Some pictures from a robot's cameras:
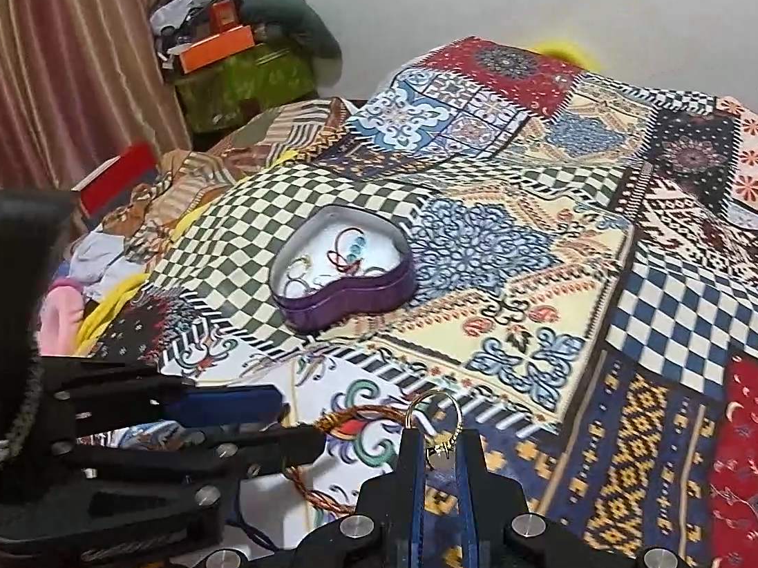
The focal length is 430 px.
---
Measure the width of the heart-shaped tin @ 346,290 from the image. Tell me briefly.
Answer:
Measured across, the heart-shaped tin @ 346,290 comes to 10.1 cm.
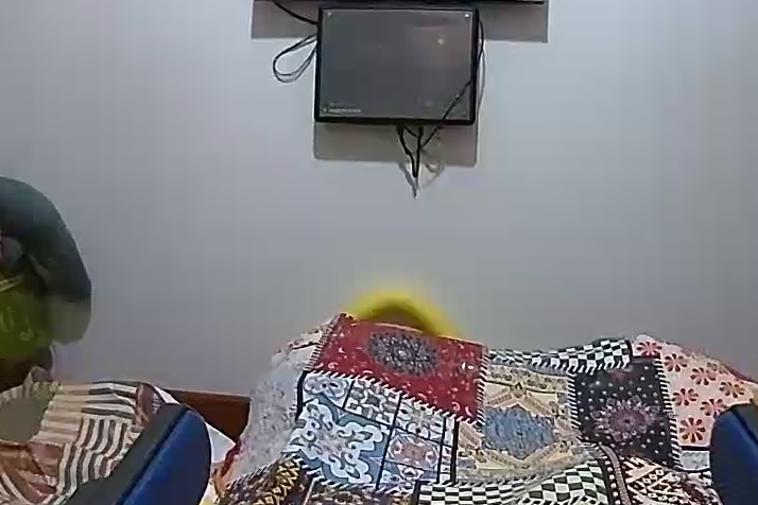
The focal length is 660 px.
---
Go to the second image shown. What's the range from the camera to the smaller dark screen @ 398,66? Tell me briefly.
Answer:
Seen from the camera, the smaller dark screen @ 398,66 lies at a depth of 154.0 cm.
